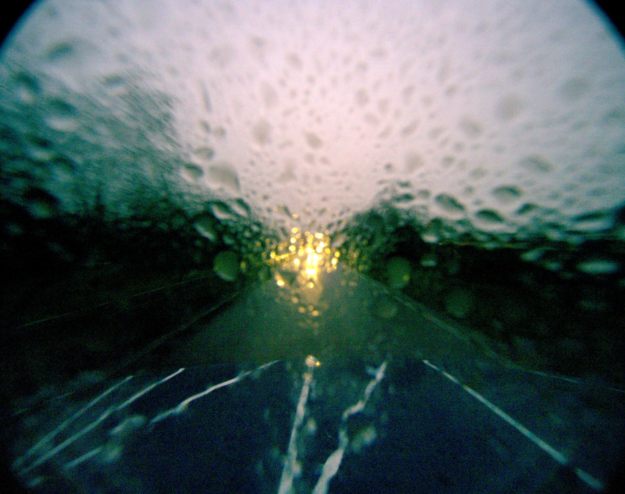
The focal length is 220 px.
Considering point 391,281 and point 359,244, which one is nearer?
point 391,281

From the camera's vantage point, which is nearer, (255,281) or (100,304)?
(100,304)

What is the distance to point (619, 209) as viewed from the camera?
14875mm

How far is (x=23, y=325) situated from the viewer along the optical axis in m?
4.01

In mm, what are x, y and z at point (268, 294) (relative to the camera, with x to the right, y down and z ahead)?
(-1669, 1637, 8009)

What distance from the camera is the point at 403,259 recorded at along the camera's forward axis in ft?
52.9

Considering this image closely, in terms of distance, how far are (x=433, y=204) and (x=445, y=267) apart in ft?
14.8

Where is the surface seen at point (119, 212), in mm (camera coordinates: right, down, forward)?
(-15506, -2963, 17555)

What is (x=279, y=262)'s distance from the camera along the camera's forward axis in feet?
73.7

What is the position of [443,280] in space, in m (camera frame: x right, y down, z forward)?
(5.90, 1.40, 10.01)

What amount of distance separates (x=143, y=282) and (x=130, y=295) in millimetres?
13058

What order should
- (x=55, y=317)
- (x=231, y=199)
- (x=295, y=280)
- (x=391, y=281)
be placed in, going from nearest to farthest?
(x=55, y=317), (x=391, y=281), (x=295, y=280), (x=231, y=199)

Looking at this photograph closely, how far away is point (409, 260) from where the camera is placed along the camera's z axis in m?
16.3

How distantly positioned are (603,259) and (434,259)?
8.37 m

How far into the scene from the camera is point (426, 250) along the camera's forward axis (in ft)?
60.1

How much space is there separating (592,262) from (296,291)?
32.3 ft

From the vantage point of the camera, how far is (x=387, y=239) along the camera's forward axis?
2220cm

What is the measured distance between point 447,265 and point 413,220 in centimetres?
470

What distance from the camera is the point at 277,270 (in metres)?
16.7

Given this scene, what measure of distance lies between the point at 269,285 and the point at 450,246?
1391 centimetres

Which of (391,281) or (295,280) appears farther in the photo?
(295,280)

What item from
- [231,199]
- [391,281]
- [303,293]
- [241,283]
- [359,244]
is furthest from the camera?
[359,244]

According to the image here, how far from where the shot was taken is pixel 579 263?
7.38 metres
